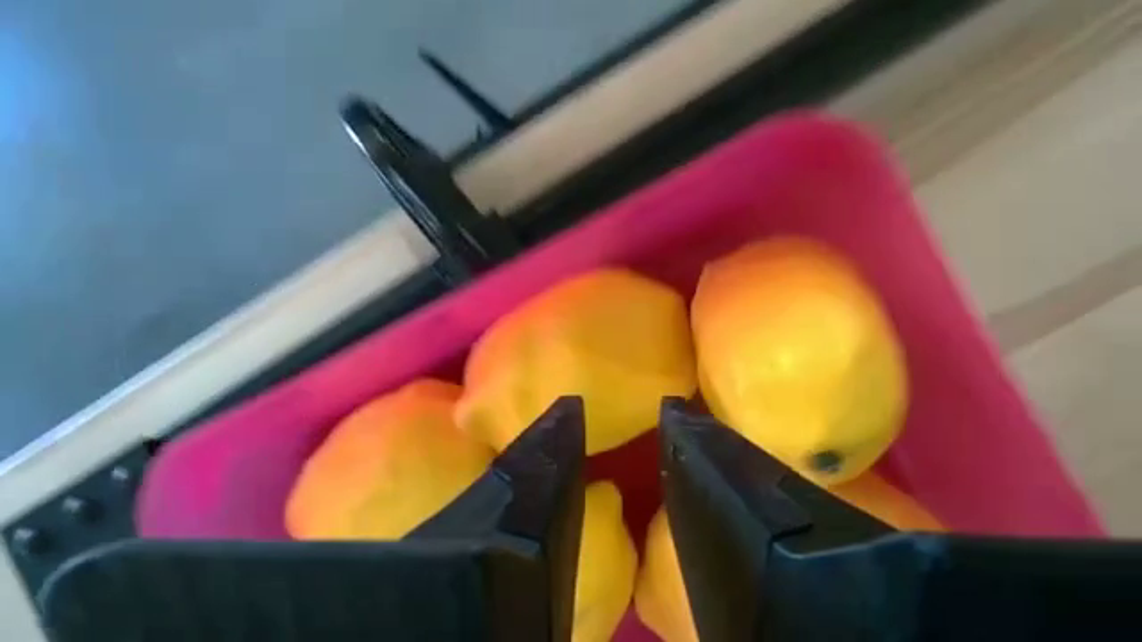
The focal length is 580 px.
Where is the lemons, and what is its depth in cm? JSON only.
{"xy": [796, 357], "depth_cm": 12.4}
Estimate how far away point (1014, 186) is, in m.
0.17
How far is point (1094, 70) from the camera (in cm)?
17.1
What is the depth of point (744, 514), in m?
0.06
